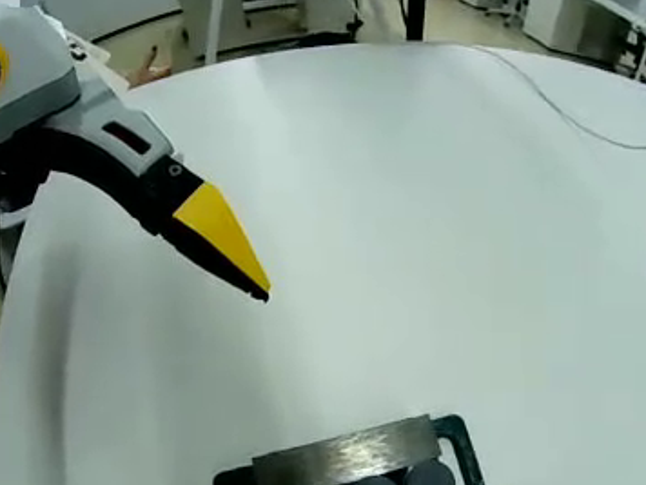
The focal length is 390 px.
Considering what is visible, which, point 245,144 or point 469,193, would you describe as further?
point 245,144

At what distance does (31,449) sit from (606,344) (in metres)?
0.405

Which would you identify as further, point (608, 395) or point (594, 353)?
point (594, 353)

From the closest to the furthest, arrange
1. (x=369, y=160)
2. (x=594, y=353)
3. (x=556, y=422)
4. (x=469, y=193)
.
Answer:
1. (x=556, y=422)
2. (x=594, y=353)
3. (x=469, y=193)
4. (x=369, y=160)

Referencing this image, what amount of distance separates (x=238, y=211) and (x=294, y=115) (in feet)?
0.471

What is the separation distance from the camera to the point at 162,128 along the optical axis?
15.23 inches

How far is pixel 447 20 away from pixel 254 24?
157.6 centimetres

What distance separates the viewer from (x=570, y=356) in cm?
21.0

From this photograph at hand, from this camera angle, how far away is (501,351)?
0.214 metres

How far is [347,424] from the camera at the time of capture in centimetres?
18.8

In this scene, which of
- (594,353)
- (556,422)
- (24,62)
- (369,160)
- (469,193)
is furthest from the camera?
(369,160)

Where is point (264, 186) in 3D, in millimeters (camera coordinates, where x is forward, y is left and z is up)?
(311, 47, 47)

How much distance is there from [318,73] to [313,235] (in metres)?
0.270

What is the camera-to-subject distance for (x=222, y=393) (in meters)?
0.200

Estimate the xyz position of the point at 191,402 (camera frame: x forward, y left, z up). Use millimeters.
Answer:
(196, 75, -89)

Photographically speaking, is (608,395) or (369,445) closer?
(369,445)

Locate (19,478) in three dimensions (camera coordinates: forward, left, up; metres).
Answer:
(0.156, 0.200, -0.140)

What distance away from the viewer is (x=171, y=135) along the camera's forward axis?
37.5 cm

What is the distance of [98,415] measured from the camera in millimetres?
189

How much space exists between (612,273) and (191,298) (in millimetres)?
329

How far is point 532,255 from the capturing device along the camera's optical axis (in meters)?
0.264

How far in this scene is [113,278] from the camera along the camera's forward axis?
0.840 ft

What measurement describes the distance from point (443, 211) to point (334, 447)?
0.669ft
